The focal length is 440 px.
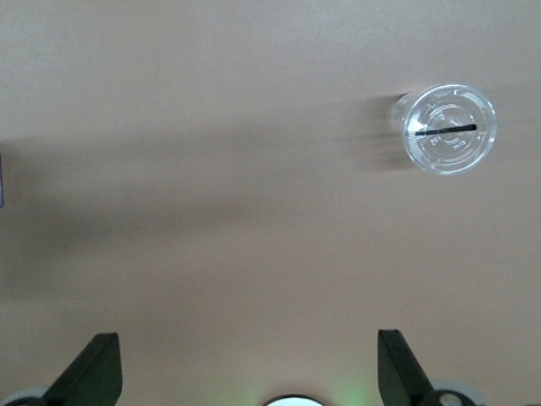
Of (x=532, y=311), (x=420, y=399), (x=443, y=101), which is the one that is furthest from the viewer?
(x=532, y=311)

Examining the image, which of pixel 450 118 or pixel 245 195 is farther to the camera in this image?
pixel 245 195

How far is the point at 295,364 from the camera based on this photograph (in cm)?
72.0

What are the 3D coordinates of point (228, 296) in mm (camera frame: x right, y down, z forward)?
(-64, 144, 686)

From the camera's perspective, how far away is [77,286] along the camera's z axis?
0.695m

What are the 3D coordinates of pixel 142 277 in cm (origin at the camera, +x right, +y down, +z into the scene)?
(-19.6, 11.4, 68.4)

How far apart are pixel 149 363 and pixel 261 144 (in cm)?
41.1

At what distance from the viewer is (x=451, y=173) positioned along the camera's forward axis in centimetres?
47.1

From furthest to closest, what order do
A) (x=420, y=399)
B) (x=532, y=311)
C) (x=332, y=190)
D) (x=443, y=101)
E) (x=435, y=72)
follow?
(x=532, y=311) > (x=332, y=190) > (x=435, y=72) > (x=443, y=101) > (x=420, y=399)

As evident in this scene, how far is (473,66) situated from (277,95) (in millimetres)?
263

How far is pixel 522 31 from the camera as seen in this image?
54.3 centimetres

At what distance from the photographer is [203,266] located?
672 mm

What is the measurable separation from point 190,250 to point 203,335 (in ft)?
0.485

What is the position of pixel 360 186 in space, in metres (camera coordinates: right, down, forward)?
(0.129, -0.025, 0.621)

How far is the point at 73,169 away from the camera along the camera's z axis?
0.633 m

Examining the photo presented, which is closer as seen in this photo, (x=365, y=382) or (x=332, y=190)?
(x=332, y=190)

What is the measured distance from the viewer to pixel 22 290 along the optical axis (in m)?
0.701

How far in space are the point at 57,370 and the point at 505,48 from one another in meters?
0.842

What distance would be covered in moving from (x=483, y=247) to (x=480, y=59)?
0.884ft

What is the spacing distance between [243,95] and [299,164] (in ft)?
0.404

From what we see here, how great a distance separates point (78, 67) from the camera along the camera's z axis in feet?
1.925

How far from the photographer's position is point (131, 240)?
2.179 ft

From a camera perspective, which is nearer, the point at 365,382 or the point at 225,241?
the point at 225,241
